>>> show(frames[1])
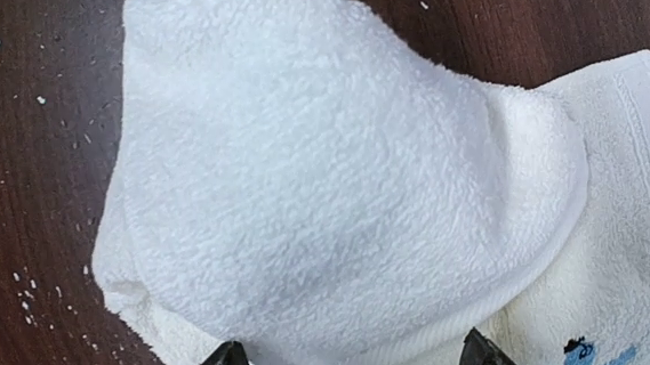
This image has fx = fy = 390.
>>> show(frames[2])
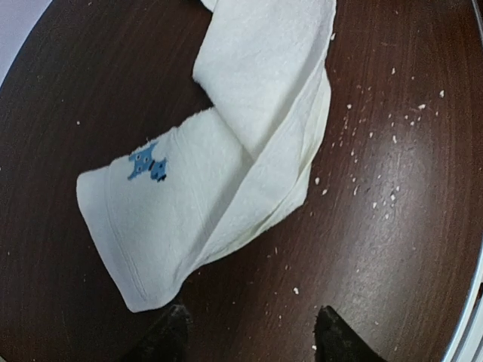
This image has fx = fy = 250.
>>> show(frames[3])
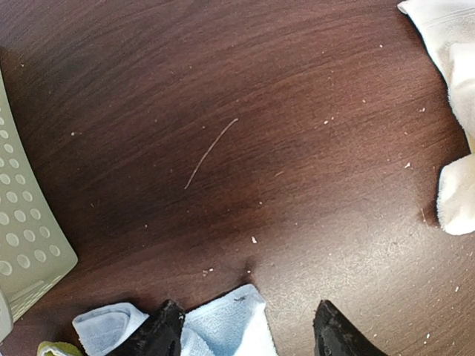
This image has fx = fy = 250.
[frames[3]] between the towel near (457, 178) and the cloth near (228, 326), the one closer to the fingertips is the cloth.
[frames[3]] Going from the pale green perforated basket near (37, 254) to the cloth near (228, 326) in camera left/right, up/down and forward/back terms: 0.12m to the right, 0.05m down and 0.03m forward.
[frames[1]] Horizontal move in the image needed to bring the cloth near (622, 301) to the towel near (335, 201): left.
